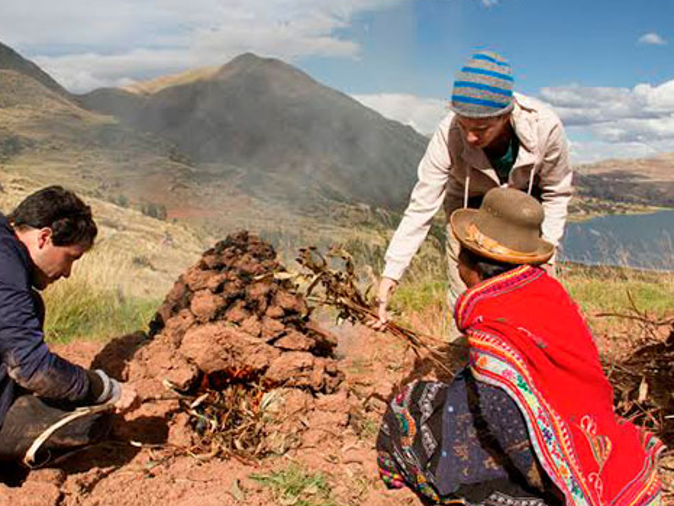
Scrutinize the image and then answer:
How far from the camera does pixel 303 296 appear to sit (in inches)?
157

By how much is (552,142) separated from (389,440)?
177 cm

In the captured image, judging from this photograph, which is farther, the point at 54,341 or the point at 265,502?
the point at 54,341

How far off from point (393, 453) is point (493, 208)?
4.40ft

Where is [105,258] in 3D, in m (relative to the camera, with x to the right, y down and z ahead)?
(-3.13, 0.08, 8.05)

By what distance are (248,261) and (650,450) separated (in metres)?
2.50

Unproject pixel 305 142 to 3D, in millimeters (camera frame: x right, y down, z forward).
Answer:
(-2768, -9431, 52504)

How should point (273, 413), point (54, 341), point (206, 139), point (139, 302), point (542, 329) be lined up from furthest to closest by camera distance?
point (206, 139)
point (139, 302)
point (54, 341)
point (273, 413)
point (542, 329)

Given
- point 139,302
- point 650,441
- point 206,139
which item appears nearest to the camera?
point 650,441

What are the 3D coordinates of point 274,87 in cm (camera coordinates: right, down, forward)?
(-635, -1674, 6200)

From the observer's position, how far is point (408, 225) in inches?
138

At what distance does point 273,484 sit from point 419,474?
0.73m

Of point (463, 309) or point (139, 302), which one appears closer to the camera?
point (463, 309)

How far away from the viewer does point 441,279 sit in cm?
778

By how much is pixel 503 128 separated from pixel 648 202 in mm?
55376

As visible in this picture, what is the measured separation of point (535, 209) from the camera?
2.45 meters

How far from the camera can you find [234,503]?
2863 millimetres

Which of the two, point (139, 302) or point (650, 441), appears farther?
point (139, 302)

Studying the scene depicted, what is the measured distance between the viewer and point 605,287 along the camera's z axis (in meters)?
7.73

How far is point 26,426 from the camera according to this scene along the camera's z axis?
274cm

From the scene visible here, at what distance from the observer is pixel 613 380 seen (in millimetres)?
3795

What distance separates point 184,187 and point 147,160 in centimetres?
727

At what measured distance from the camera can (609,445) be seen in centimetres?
252
